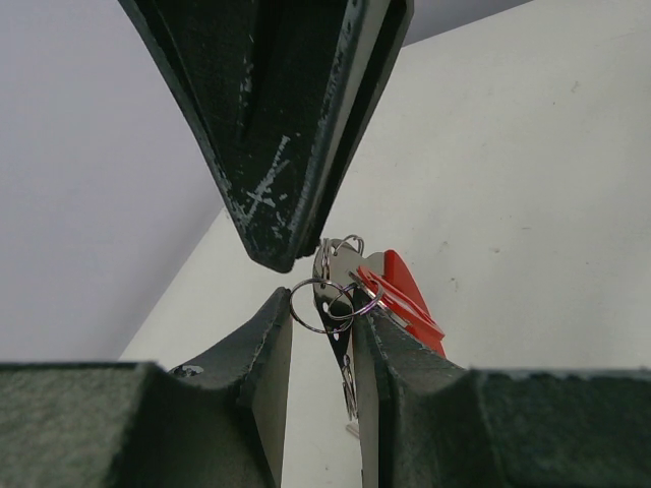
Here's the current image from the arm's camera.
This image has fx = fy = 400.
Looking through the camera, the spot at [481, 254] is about 34 cm away.
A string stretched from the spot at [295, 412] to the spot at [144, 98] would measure 55 cm.
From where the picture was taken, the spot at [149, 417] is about 4 cm away.
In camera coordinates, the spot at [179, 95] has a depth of 10 cm.
